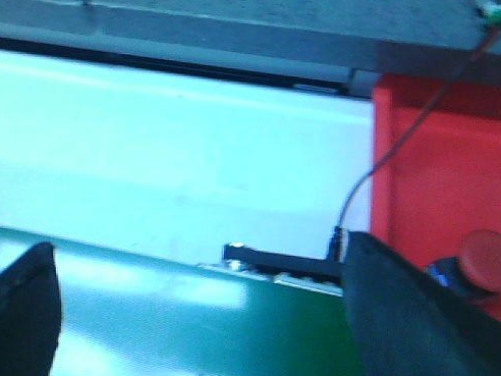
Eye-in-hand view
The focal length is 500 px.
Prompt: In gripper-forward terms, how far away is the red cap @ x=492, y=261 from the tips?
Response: Around 166 mm

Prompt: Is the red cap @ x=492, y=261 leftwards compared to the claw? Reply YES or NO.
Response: NO

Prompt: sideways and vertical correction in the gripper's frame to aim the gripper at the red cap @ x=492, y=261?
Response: 176 mm to the right; 107 mm down

